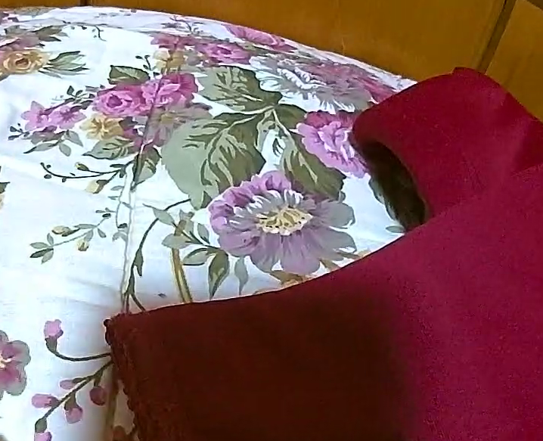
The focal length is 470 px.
Q: What distance separates the spot at pixel x=63, y=155 from the camera? (in centimetres) No need to be exact.
A: Around 18 centimetres
Q: Camera-to-spot at pixel x=93, y=112 range? (in centimetres) No need to be exact.
A: Around 21 centimetres
Q: Let me know the depth of the spot at pixel x=31, y=354. (in centimetres) No need to be exact.
A: Around 11 centimetres
